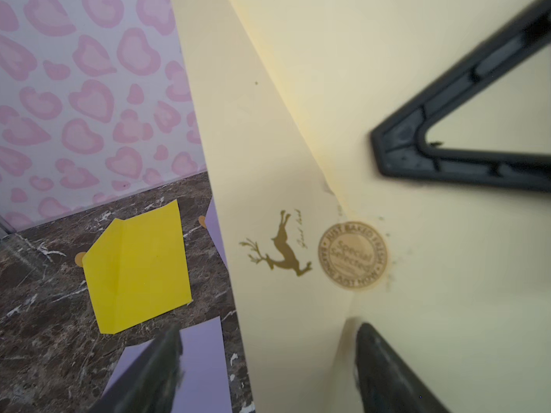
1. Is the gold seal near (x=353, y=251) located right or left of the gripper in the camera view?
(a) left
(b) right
b
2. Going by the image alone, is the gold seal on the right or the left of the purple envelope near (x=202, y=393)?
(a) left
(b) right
b
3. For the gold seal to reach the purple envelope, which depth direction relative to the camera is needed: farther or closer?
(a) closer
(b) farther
b
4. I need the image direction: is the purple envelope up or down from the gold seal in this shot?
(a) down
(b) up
a
